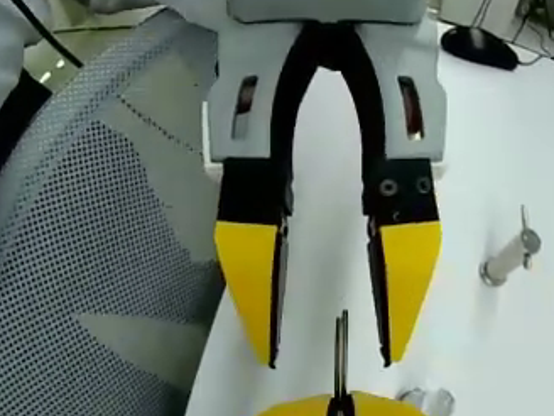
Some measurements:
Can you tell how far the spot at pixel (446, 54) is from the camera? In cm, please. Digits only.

40

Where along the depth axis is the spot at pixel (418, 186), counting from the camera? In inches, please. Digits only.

4

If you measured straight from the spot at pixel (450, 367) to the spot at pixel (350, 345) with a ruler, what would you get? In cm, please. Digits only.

8

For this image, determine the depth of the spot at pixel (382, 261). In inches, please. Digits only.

4

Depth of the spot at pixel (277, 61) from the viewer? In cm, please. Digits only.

13

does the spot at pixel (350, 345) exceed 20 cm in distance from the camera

Yes

